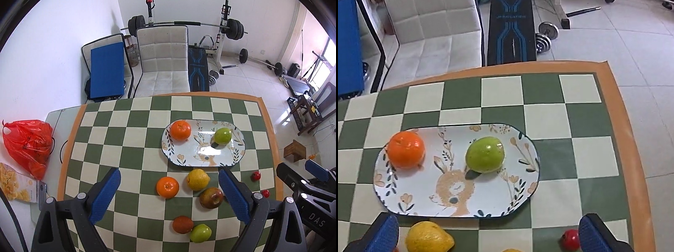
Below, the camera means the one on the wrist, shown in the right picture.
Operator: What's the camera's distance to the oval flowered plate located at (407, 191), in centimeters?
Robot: 40.3 cm, roughly.
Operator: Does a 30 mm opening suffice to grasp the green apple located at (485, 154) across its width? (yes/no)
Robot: No
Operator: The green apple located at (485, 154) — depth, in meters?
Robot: That's 0.368 m.
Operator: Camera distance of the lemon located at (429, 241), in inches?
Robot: The depth is 12.6 in.
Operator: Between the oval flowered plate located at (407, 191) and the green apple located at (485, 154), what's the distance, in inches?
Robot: Straight line: 5.9 in.
